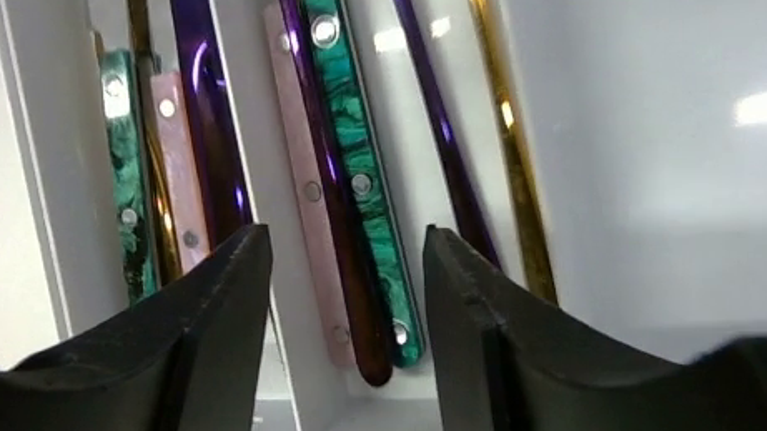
Going from the bottom of the image toward the top, which do you get to later: the teal-handled fork at (358, 152) or the gold fork at (483, 35)? Answer: the gold fork
Suppose this picture is shown in an ordinary, unmirrored preview. Does the divider at (217, 2) appear on the left or right side of the teal-handled fork at (358, 152)? Answer: left
If the gold fork at (483, 35) were shoved straight toward the teal-handled fork at (358, 152), which way would it slide in the camera's view, right or left? Answer: left
After the wrist spins the camera half a turn around its viewing axis, where would the gold fork at (483, 35) be relative to the divider at (217, 2): left or right? Answer: left
Going from the bottom of the image toward the top, which do you get to later: the gold fork at (483, 35) or the teal-handled fork at (358, 152)? Answer: the gold fork
